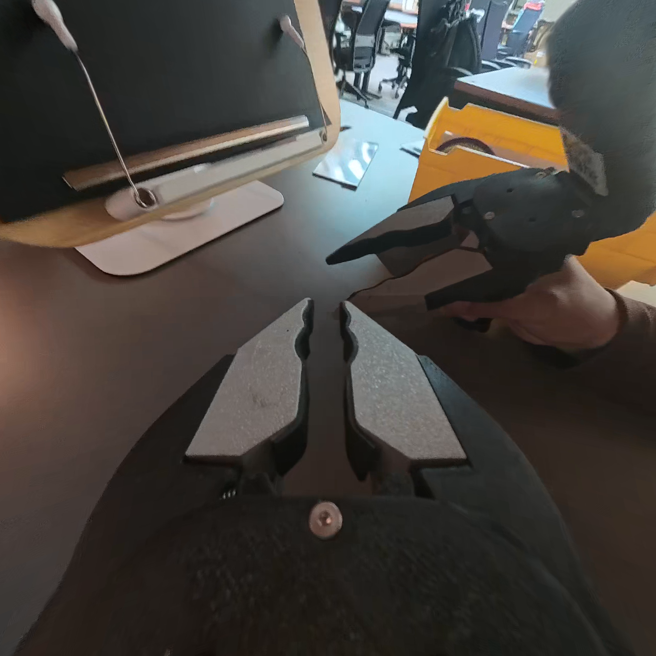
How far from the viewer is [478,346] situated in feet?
0.834

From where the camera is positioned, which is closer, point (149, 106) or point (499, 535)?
point (499, 535)

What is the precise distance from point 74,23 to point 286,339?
21.0 centimetres

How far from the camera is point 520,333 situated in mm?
227

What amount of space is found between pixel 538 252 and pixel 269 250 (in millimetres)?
237

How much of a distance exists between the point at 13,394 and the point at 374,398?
23.5cm

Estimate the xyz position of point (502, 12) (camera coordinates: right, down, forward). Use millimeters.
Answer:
(1463, -2654, 2312)

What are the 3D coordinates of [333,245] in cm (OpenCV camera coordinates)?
(0.7, -9.6, 32.1)

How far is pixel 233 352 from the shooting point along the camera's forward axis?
0.710 ft

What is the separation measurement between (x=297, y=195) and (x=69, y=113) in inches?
10.15

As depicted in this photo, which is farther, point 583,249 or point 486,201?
point 486,201

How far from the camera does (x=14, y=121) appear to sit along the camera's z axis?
136 mm

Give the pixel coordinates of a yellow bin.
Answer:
(479, 152)

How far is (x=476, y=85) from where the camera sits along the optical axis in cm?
126.8

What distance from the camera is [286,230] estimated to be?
32.5cm

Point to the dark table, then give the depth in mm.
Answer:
(106, 337), 209 mm

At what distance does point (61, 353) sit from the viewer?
0.196m

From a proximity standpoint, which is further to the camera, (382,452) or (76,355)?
(76,355)

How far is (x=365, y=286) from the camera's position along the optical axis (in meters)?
0.285
